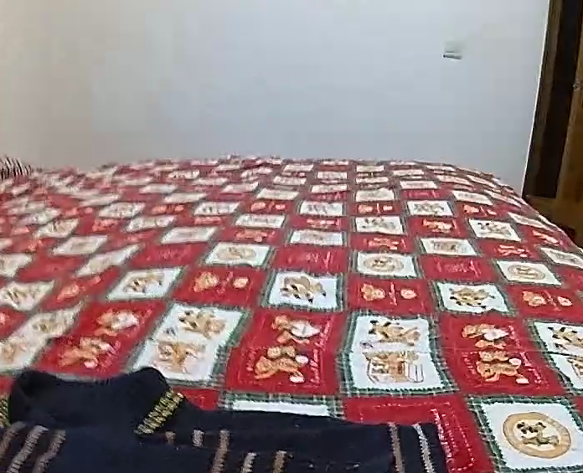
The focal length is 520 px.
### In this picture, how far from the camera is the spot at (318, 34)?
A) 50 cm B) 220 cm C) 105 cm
B

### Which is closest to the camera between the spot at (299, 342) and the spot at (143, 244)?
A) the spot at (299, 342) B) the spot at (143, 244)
A

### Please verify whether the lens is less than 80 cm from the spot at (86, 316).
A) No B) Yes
B

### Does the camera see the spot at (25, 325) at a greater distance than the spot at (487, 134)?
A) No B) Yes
A

